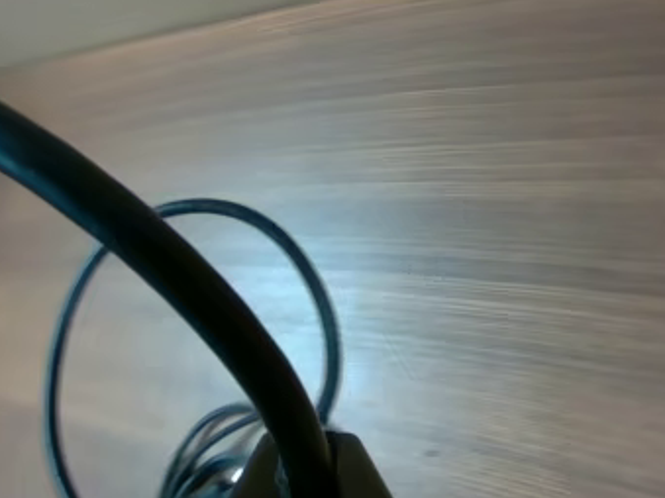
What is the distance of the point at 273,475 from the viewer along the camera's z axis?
0.077 m

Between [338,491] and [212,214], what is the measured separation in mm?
469

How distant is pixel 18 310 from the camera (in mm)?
629

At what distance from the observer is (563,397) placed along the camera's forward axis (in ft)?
1.165

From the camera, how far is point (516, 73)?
16.66 inches

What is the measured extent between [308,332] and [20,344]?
0.333m

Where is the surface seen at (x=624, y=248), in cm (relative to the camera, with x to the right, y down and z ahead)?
(16.3, -0.1, 36.0)

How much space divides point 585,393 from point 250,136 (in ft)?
1.068

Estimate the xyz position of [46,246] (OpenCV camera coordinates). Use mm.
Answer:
(-291, -3, 636)

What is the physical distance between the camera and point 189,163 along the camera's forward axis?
562mm

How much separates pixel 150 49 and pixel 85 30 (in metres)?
0.088

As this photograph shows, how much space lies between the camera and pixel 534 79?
41.6cm

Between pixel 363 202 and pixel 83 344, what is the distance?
0.295m

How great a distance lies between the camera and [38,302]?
617 mm

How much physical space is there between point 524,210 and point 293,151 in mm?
192

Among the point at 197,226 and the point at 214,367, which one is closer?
the point at 214,367

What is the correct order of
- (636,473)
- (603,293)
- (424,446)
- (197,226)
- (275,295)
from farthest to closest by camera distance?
(197,226) > (275,295) > (424,446) > (603,293) > (636,473)

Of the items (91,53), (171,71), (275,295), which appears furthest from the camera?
(91,53)

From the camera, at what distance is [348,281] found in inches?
17.51

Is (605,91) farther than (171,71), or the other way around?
(171,71)

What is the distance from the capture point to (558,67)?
410 mm

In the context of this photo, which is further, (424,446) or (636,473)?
(424,446)

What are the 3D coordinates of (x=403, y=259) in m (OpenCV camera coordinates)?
(0.047, 0.007, 0.428)
